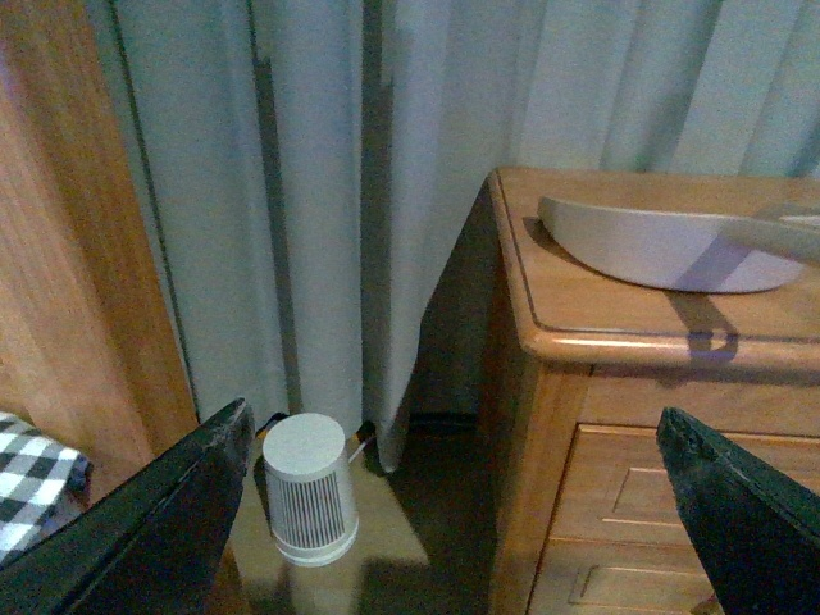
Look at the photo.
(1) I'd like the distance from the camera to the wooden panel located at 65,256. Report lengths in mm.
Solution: 236
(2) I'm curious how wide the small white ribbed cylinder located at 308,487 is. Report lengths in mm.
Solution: 132
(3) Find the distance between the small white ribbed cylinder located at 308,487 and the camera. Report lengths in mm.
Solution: 732
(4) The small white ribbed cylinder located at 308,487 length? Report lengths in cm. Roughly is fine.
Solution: 23
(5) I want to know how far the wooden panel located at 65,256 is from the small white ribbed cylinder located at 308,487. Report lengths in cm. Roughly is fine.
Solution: 57
